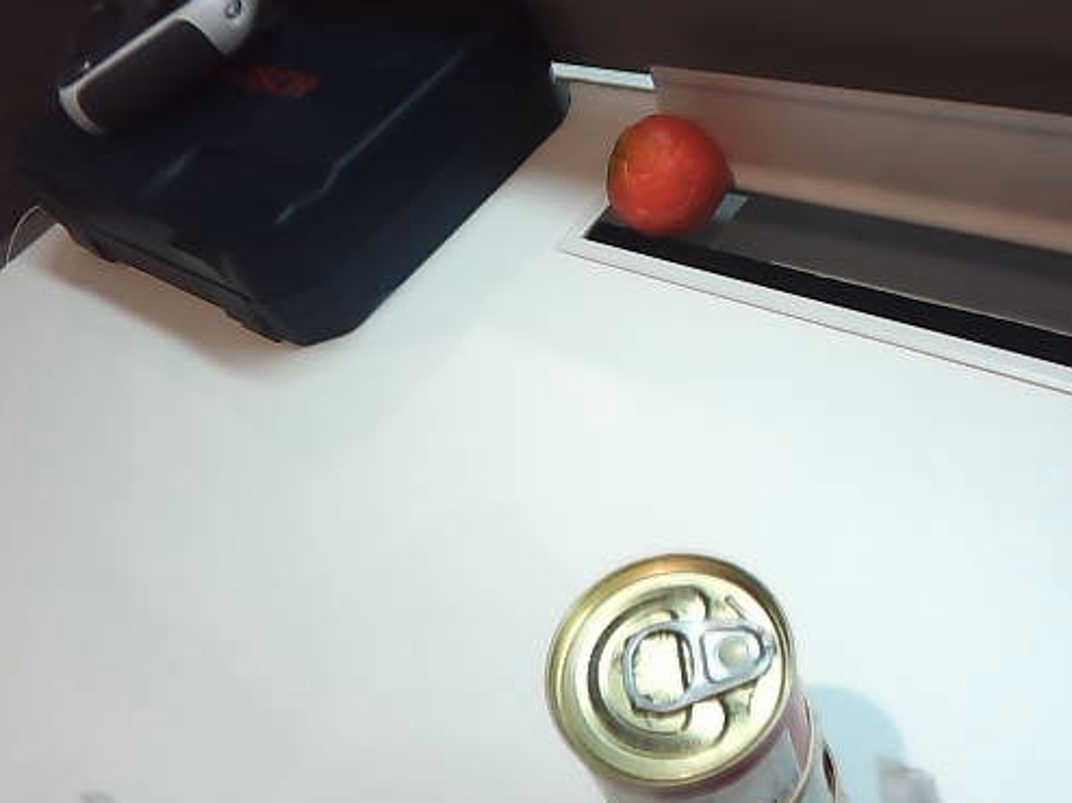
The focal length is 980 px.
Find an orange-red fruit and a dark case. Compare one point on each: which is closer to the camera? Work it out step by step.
Orange-red fruit: at (669, 170), depth ≈ 56.7 cm
Dark case: at (291, 135), depth ≈ 65.2 cm
Compare the depths: 56.7 < 65.2
Closer to the camera: orange-red fruit
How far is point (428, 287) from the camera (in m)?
0.658
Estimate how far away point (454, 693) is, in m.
0.445
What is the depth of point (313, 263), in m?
0.597
